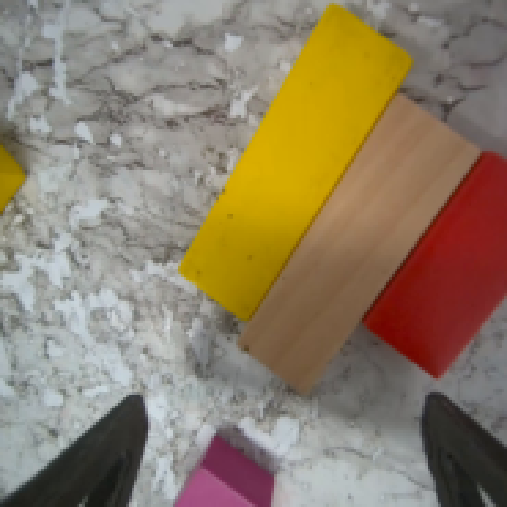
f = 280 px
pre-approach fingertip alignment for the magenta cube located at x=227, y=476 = Left by 1.9 centimeters; down by 2.9 centimeters.
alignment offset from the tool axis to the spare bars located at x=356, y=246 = Right by 2.4 centimeters; up by 5.0 centimeters.
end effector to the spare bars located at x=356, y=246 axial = 1.8 centimeters.
